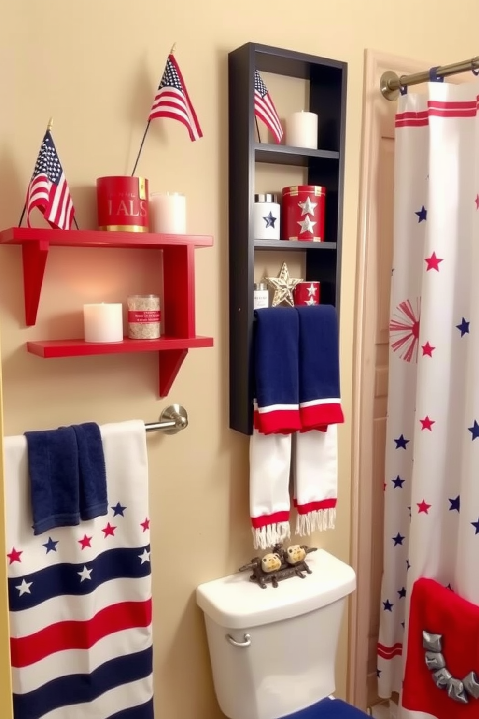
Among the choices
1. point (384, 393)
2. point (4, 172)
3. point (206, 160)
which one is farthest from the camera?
point (384, 393)

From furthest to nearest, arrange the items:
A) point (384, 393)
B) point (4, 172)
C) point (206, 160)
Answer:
point (384, 393), point (206, 160), point (4, 172)

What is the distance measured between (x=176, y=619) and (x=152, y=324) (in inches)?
29.0

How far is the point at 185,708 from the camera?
5.22 ft

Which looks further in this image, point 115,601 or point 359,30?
point 359,30

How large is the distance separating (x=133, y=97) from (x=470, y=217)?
88 cm

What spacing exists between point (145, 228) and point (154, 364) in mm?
314

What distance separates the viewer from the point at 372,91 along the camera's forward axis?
167 cm

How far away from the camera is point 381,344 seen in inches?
71.5

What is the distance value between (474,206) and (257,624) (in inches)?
45.2

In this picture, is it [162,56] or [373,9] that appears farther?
[373,9]

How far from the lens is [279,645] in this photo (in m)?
1.52

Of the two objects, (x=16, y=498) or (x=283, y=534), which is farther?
(x=283, y=534)

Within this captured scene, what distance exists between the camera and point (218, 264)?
149cm

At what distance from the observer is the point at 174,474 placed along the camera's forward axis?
1491 millimetres

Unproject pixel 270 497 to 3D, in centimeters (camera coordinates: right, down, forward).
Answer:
(7, 34, 155)

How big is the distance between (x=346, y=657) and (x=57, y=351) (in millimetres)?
1306

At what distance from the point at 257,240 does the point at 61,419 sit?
0.58 metres

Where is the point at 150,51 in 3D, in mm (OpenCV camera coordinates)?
(-187, -645, 1330)

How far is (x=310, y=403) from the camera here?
153cm

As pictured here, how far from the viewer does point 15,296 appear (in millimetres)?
1245

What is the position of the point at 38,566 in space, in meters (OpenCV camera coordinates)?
(-0.40, 0.41, 1.27)

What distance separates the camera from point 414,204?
1691mm
